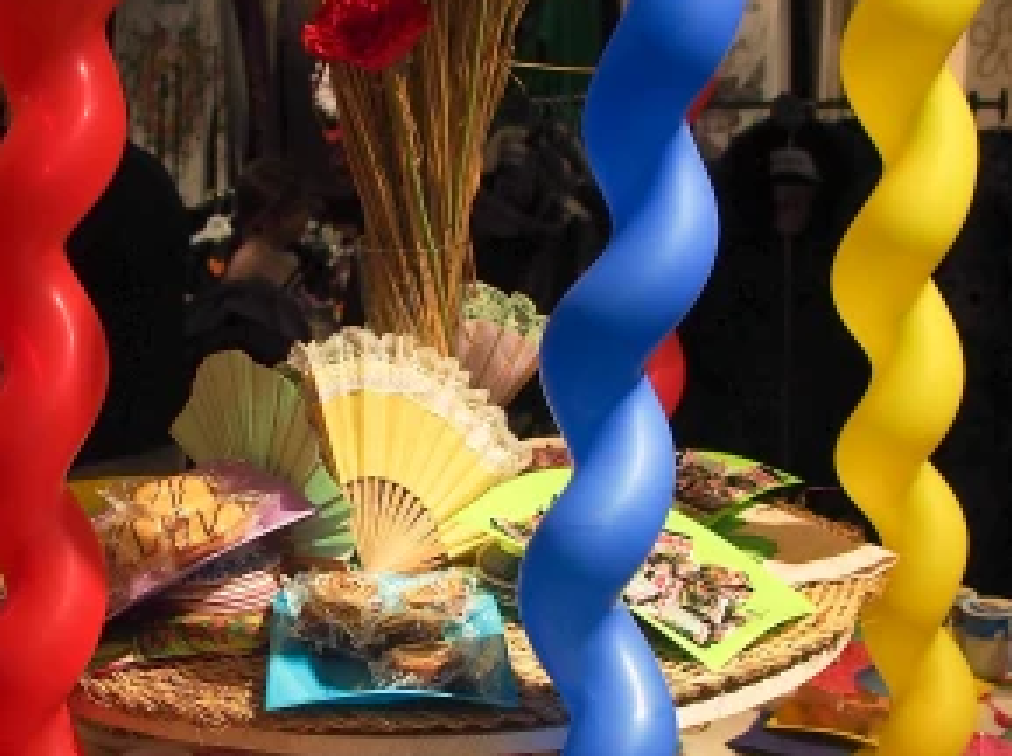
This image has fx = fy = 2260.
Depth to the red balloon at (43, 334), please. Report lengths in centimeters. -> I'd say 147.7 cm.
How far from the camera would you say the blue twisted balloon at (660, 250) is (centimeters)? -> That's 136.9 cm.
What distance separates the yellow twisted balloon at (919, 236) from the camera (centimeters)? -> The camera is 172.0 cm from the yellow twisted balloon at (919, 236).
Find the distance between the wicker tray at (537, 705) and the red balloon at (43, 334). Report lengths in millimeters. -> Roughly 407 mm in a straight line.
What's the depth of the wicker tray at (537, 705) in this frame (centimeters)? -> Close to 151.1 cm.
